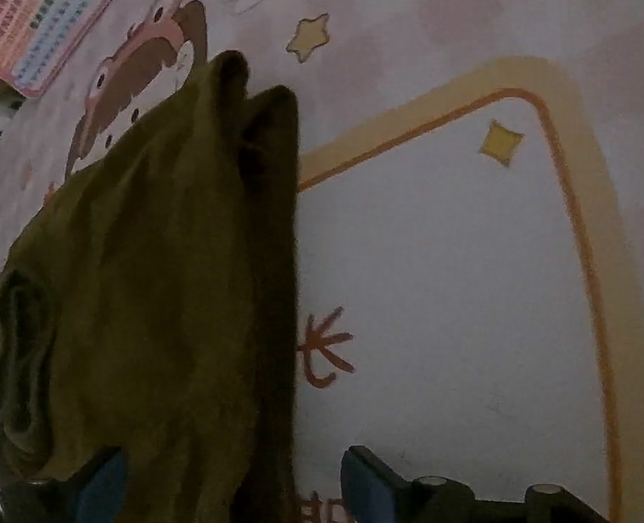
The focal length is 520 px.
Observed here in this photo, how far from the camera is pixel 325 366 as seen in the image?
0.581 ft

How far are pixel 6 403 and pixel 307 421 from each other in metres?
0.217

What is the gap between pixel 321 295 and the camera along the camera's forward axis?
186 mm

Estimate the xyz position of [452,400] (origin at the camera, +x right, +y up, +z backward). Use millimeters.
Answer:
(38, -39, -144)

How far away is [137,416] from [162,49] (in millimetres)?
236

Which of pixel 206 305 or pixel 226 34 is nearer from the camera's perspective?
pixel 206 305

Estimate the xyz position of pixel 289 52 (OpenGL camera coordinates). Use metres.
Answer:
(-0.012, 0.096, -0.228)

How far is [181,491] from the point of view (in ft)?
0.592

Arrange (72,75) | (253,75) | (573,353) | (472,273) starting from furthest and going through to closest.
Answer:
(72,75), (253,75), (472,273), (573,353)

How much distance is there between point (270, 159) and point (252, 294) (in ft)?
0.196

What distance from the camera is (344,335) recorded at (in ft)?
0.574

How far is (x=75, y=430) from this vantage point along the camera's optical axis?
260 mm

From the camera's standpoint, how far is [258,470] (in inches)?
6.61

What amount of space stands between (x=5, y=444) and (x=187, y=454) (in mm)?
196

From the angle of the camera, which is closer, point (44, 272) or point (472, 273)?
point (472, 273)

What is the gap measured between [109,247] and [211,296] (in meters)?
0.087

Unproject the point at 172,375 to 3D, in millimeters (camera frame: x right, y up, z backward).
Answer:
(-62, -47, -209)

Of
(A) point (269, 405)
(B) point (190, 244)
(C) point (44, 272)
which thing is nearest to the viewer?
(A) point (269, 405)

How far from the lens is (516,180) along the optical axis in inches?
5.76

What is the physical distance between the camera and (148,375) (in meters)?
0.220

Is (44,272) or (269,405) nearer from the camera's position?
(269,405)

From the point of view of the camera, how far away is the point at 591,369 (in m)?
0.120

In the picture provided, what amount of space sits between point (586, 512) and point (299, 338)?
12.5 centimetres
